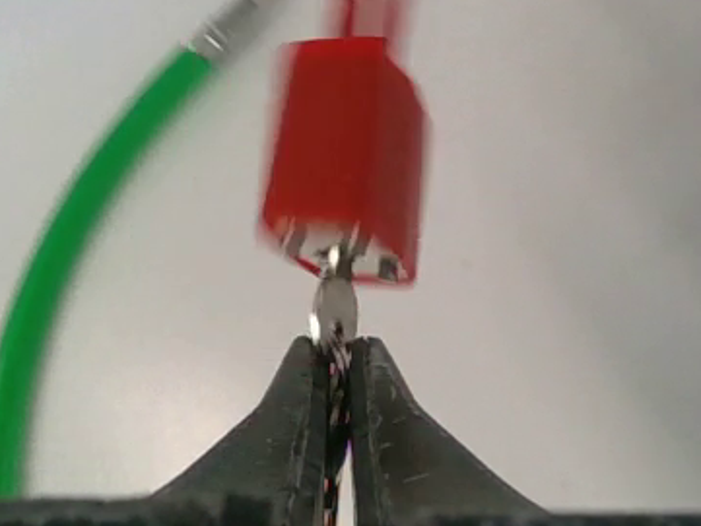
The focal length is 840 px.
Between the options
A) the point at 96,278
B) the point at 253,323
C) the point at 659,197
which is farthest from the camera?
the point at 96,278

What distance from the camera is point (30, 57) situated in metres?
0.296

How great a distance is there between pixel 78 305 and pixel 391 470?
0.202 metres

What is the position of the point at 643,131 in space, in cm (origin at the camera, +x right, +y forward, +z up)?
(7.5, 21.5, 3.4)

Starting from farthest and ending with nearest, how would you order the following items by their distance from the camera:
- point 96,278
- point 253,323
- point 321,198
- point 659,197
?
point 96,278 → point 253,323 → point 659,197 → point 321,198

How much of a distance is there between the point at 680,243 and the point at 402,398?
0.405ft

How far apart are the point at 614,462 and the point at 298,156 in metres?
0.119

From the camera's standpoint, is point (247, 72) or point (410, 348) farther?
point (247, 72)

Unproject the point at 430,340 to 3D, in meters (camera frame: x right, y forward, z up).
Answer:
(0.021, 0.225, -0.021)

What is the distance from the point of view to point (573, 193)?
0.717ft

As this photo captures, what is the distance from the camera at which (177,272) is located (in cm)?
25.7

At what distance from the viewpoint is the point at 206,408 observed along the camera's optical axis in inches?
9.63

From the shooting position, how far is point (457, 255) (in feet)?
0.744

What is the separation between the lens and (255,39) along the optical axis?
0.263 metres

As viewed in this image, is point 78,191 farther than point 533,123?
Yes

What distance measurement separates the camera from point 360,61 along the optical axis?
0.444ft

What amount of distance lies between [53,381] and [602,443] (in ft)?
0.550

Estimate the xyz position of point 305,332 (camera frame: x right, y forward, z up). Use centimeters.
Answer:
(-1.3, 23.8, -2.0)

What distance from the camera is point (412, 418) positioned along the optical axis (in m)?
0.103

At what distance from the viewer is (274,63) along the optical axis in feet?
0.849

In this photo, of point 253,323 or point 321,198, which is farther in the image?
point 253,323

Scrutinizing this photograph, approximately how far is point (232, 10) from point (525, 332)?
133 millimetres
